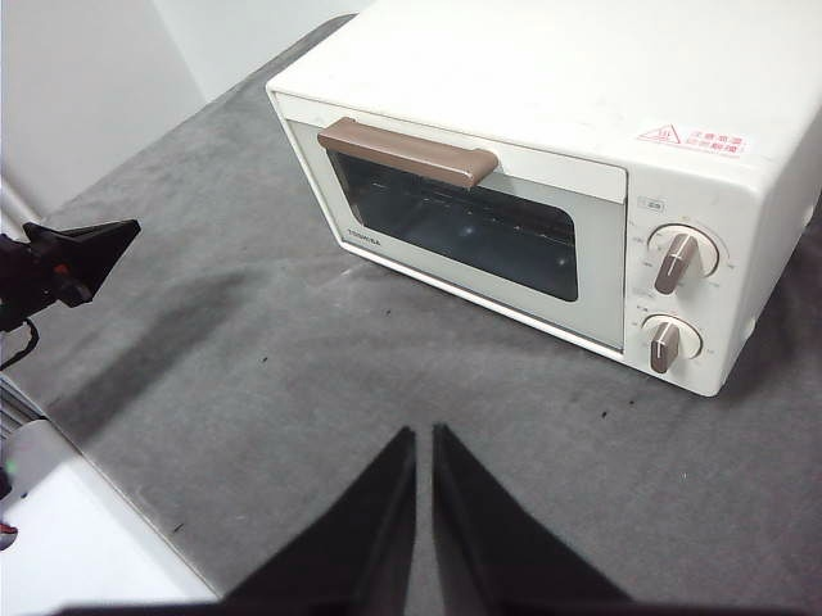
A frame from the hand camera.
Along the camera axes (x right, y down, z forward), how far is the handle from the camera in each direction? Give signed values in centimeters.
(2.0, -8.4, 34.7)
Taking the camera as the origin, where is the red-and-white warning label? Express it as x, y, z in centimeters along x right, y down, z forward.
(14.4, -8.1, 28.8)
